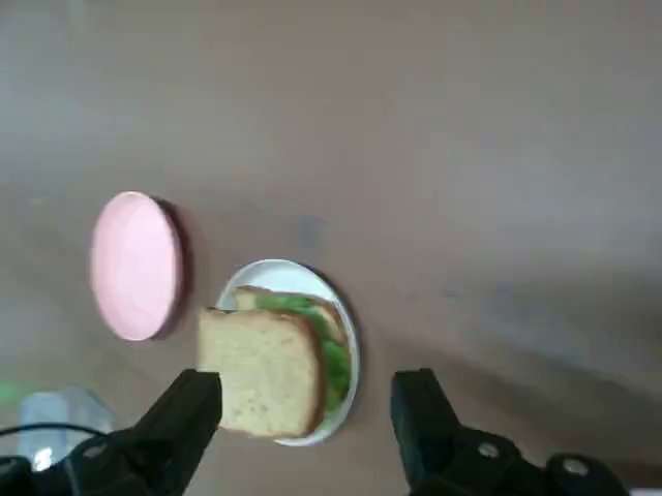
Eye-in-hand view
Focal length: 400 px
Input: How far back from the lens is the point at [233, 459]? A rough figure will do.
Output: The point at [233, 459] is at a depth of 46 centimeters.
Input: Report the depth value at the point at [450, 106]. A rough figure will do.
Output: The point at [450, 106] is at a depth of 32 centimeters.
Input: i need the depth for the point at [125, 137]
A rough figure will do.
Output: The picture puts the point at [125, 137] at a depth of 58 centimeters.
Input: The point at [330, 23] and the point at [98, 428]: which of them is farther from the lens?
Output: As for the point at [330, 23] and the point at [98, 428], the farther away is the point at [98, 428].
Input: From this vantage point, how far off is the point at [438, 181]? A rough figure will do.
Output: The depth of the point at [438, 181] is 32 centimeters.
